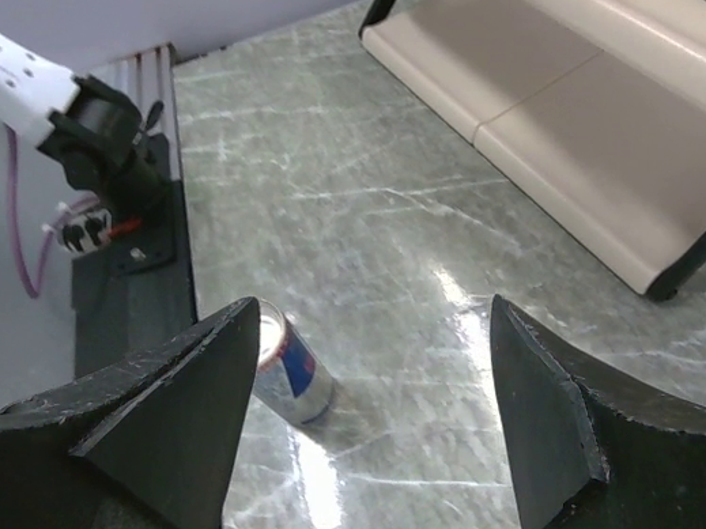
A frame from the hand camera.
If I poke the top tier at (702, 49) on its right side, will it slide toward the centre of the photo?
yes
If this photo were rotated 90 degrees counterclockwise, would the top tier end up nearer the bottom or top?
top
